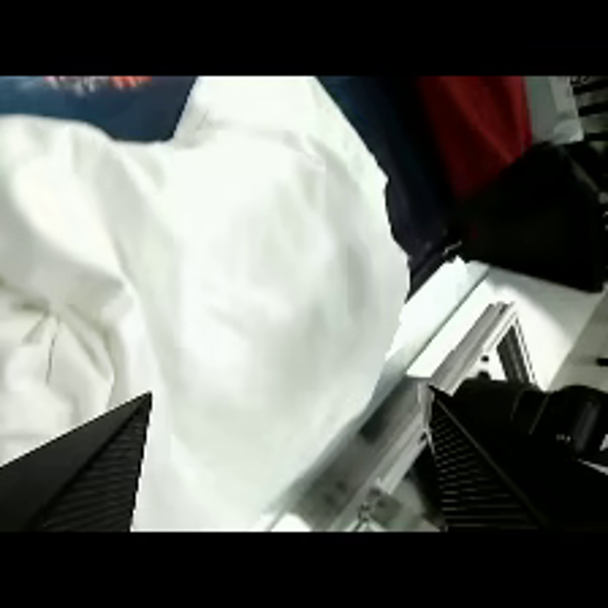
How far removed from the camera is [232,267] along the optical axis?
514 millimetres

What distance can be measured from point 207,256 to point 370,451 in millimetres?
265

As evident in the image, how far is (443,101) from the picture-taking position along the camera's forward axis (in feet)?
2.172

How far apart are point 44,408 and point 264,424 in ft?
0.642

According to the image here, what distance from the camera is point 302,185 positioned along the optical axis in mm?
571

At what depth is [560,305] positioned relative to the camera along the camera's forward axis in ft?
3.129

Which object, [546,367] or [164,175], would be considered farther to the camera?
[546,367]

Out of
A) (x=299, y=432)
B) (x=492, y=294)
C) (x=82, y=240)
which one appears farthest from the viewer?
(x=492, y=294)

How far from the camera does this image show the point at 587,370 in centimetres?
100.7

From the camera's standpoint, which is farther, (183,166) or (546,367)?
(546,367)

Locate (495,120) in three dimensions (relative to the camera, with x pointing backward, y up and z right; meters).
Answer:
(-0.697, 0.208, 0.227)

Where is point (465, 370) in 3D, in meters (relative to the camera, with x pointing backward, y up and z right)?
(-0.730, -0.063, 0.204)

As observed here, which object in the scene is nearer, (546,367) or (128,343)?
(128,343)

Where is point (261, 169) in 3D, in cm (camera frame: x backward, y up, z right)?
(-53.6, 11.9, -1.8)

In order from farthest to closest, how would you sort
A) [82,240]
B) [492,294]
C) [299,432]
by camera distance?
[492,294], [299,432], [82,240]

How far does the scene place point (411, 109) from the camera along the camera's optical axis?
0.675 meters

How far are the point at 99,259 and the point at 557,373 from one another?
73.2cm

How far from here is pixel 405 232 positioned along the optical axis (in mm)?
674

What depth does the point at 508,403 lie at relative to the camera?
663 mm

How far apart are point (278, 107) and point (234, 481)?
1.021ft

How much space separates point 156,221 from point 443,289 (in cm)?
37.8

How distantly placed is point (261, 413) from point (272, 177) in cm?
19.7

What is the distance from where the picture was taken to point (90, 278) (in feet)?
1.392
